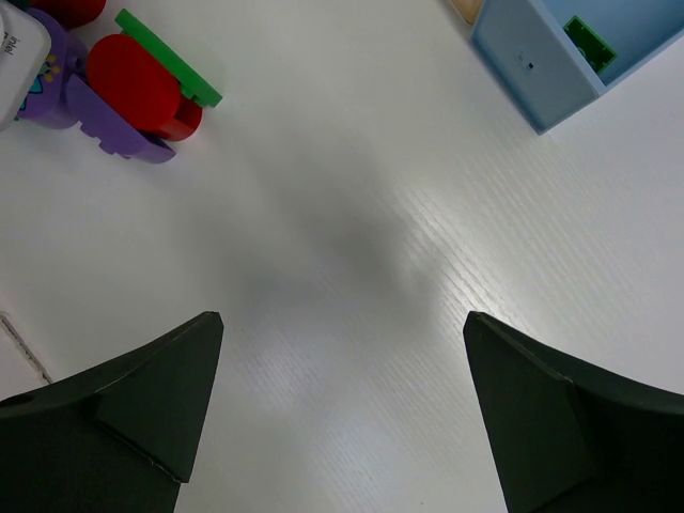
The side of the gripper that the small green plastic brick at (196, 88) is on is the left.
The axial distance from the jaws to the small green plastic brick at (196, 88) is 15.6 cm.
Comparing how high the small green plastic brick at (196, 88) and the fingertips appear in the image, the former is higher.
